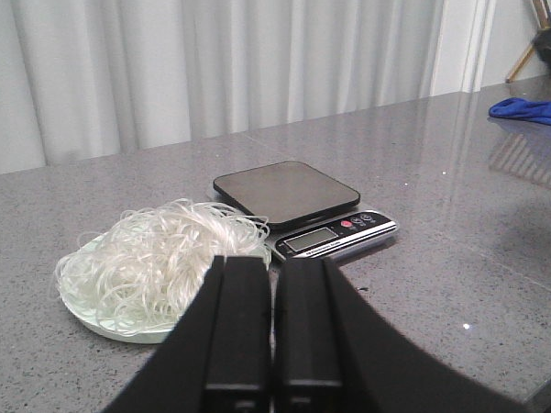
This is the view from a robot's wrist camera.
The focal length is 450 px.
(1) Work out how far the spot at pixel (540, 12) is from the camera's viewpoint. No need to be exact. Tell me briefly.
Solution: The camera is 48 inches from the spot at pixel (540, 12).
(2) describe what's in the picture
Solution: A plate piled with thin white noodle-like strands sits next to a digital scale on a speckled grey surface, with dark gripper fingers in the foreground and a blue cloth off to the right.
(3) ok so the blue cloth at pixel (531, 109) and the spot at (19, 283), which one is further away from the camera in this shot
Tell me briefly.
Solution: Probably the blue cloth at pixel (531, 109).
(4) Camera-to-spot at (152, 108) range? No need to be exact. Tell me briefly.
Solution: Around 30 inches.
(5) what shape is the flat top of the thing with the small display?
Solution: square with rounded corners
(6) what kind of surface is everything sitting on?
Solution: A glossy, speckled grey countertop or tabletop.
